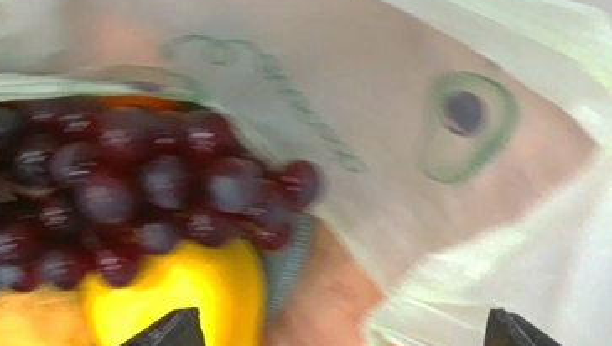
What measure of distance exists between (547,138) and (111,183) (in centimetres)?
21.5

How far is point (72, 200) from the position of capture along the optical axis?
0.28 m

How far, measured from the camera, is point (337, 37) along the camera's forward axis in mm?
380

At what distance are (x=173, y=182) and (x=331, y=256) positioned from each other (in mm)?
134

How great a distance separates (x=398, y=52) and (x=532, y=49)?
0.11 meters

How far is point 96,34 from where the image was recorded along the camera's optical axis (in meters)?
0.33

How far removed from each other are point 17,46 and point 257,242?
0.402 feet

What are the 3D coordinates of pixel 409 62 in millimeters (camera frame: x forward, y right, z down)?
(374, 54, -56)

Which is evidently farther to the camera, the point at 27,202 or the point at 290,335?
the point at 290,335

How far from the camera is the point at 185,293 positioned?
0.30 meters

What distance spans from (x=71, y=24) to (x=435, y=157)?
0.18m

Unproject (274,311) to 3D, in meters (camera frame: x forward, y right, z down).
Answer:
(0.375, -0.016, 0.073)

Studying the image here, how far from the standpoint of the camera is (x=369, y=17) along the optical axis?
378 millimetres

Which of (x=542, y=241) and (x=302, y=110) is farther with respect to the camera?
(x=302, y=110)

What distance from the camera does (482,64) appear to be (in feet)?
1.21

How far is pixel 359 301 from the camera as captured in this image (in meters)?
0.37

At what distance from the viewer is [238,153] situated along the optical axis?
0.27 meters

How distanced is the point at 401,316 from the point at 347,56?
14.7cm

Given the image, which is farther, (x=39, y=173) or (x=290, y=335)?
(x=290, y=335)

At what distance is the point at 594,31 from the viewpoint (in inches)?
10.24

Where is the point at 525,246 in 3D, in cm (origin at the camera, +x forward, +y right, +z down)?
(28.9, 9.0, 3.0)
